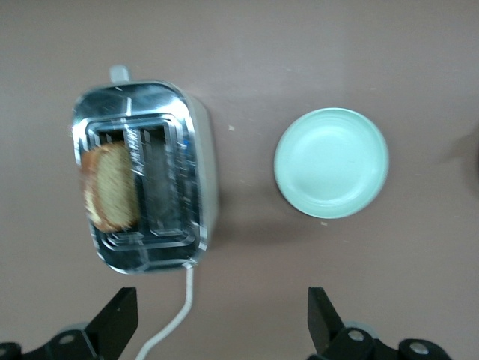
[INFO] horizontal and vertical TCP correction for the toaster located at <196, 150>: 4.7 centimeters to the left; 8.5 centimeters up
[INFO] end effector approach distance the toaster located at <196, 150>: 21.0 centimeters
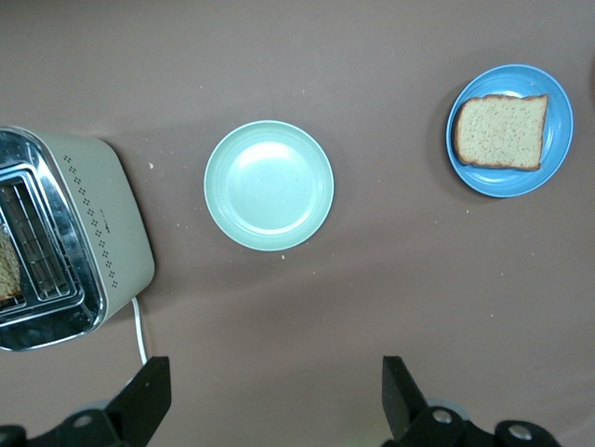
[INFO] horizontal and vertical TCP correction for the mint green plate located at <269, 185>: 4.0 centimeters to the left; 9.2 centimeters up
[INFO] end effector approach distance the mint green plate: 41.2 centimeters
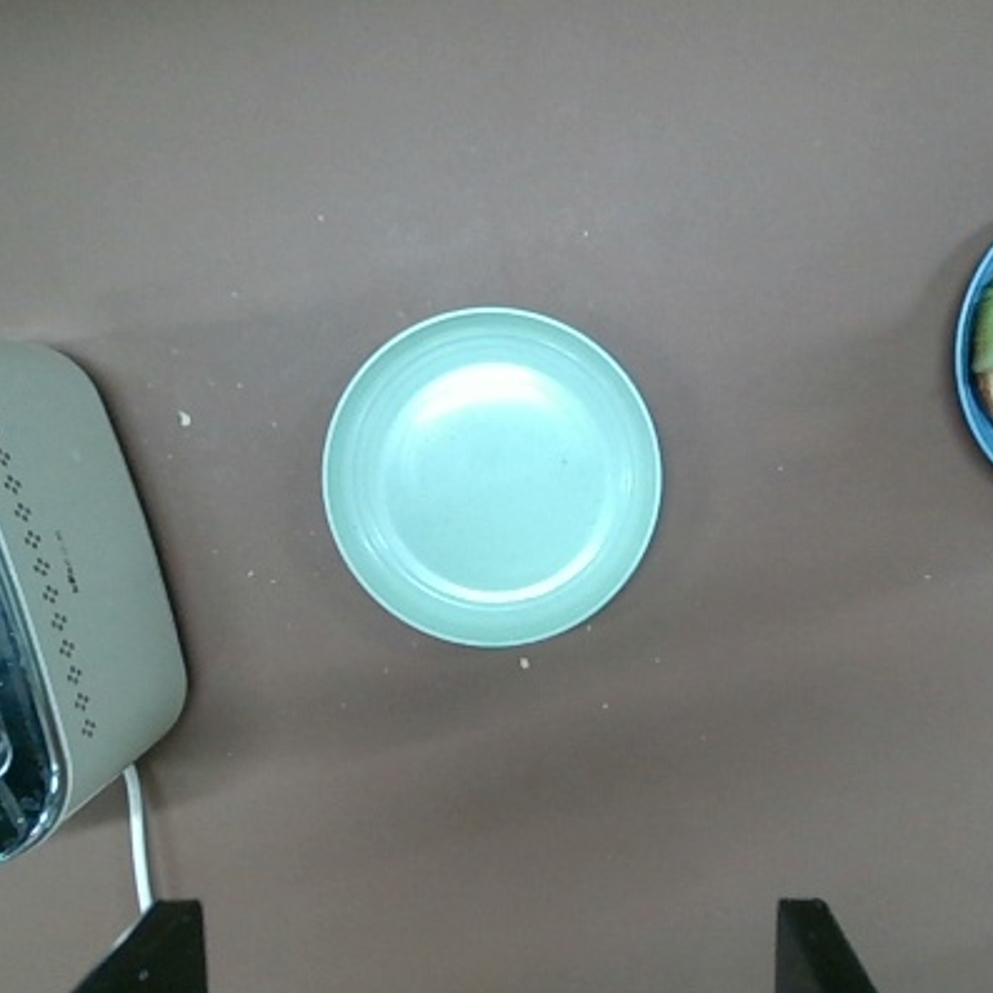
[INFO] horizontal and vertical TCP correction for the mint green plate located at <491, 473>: 2.9 centimeters to the left; 7.3 centimeters up
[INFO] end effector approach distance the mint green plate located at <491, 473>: 42.7 centimeters
